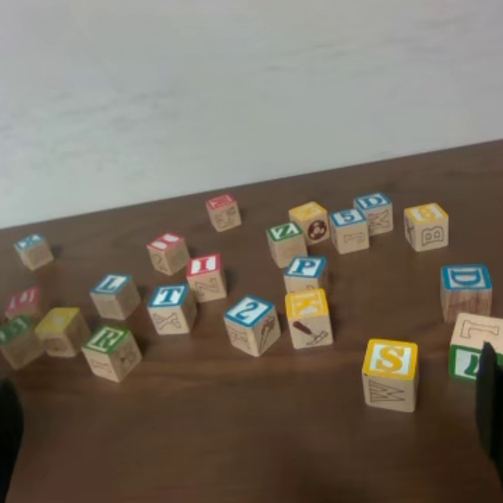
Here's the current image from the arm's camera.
Q: In standard image pixel coordinates, would the check x(the block at [391, 355]) > x(the red-faced cube at [206, 277]) pass?
A: Yes.
Q: Rotate the picture 90 degrees clockwise. Does the red-faced cube at [206, 277] end up below or above the block at [391, 355]?
A: Above.
Q: Suppose a haze effect is added that grows stronger toward the bottom of the picture; which of the block at [391, 355] or the red-faced cube at [206, 277] looks hazier?
A: The block.
